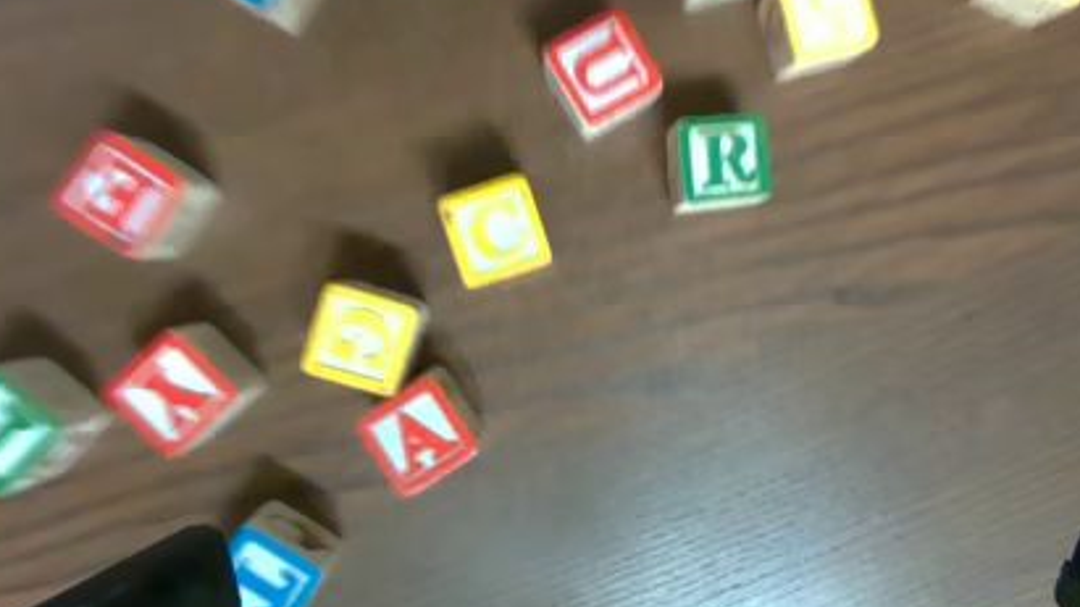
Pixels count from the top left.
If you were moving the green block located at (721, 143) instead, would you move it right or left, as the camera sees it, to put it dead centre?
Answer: left
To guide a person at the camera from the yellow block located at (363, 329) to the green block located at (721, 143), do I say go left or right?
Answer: right
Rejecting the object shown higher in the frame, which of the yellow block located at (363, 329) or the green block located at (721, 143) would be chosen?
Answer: the yellow block
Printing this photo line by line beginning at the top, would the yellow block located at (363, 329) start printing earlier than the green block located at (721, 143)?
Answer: no
